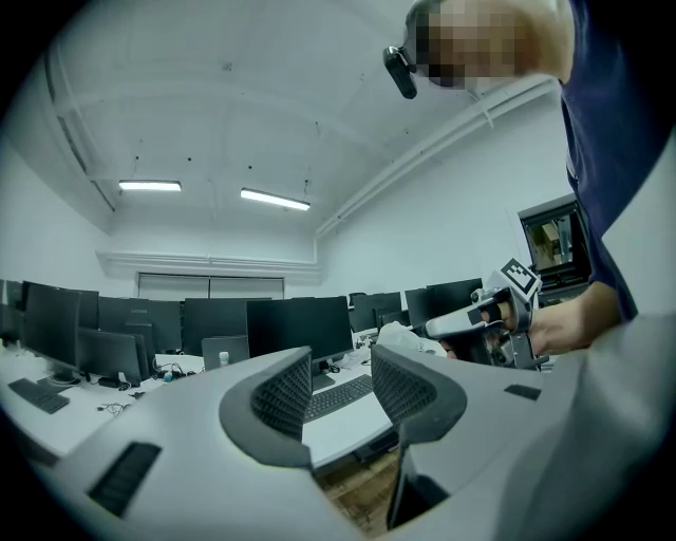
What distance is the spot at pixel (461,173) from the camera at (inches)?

61.6 inches

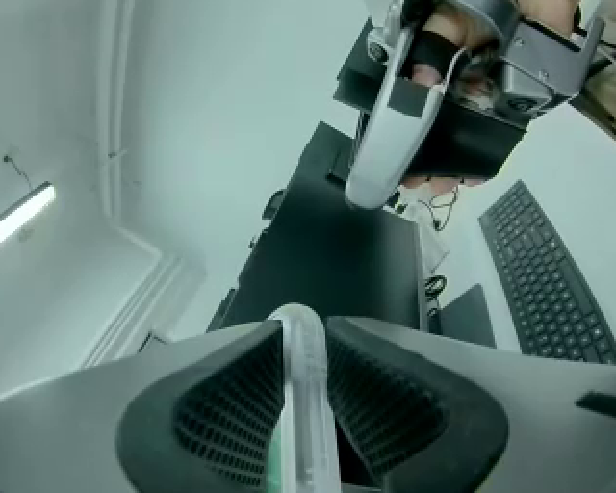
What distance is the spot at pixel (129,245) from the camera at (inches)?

124.3 inches

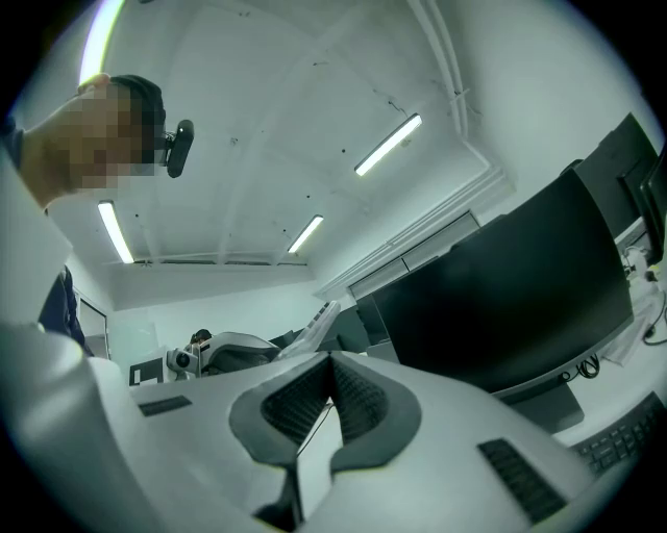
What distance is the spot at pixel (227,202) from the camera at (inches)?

90.2 inches

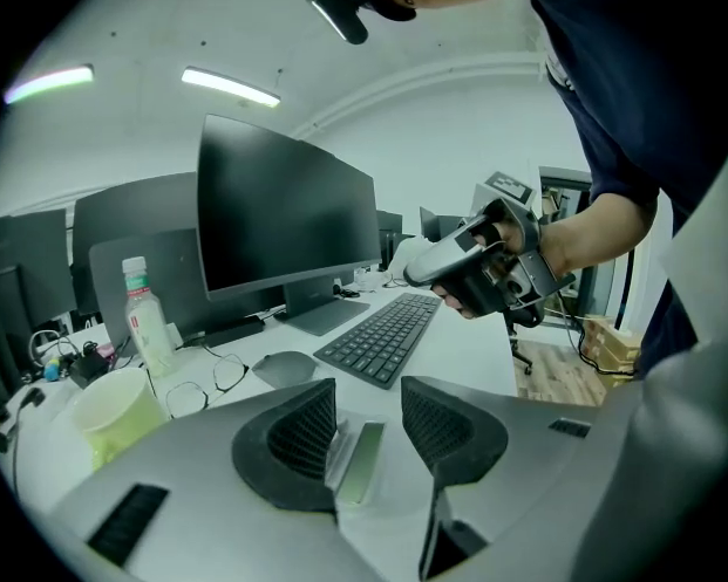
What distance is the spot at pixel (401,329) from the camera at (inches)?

13.6 inches

